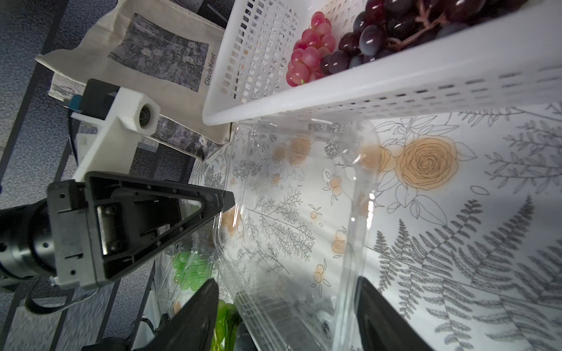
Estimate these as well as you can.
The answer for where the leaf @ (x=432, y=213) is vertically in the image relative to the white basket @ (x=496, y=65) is down.
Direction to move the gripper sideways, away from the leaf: left.
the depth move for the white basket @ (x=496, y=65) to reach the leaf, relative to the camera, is farther
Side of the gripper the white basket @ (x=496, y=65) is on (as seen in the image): right
